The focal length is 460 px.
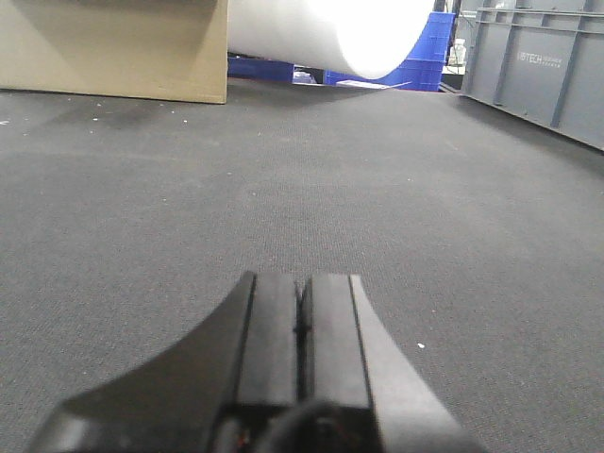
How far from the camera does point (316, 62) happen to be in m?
1.093

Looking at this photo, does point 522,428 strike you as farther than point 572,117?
No

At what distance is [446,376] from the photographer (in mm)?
297

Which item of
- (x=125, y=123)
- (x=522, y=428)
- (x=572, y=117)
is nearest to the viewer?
(x=522, y=428)

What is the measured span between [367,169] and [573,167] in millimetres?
343

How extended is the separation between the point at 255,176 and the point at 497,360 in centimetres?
36.6

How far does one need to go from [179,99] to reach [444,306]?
746 millimetres

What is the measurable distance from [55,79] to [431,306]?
85.9 cm

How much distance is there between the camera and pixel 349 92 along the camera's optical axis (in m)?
1.193

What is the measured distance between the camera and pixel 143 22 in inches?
35.54

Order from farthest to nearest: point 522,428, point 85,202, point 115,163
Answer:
point 115,163, point 85,202, point 522,428

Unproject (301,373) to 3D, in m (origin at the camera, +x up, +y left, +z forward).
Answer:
(-0.029, -0.002, 0.080)

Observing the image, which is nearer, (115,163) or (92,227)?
(92,227)

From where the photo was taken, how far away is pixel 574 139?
87.1cm

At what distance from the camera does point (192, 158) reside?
0.647m

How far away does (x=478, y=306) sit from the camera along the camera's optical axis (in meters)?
0.370

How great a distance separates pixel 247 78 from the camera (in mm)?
1272

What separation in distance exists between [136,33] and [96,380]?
0.797 meters

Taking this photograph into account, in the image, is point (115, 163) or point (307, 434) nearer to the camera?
point (307, 434)

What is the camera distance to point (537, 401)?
28.3 centimetres

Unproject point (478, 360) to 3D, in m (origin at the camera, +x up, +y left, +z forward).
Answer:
(-0.103, -0.124, 0.312)

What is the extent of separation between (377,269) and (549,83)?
750 mm

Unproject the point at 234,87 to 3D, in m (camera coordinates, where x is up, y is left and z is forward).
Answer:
(0.291, 0.137, 1.152)
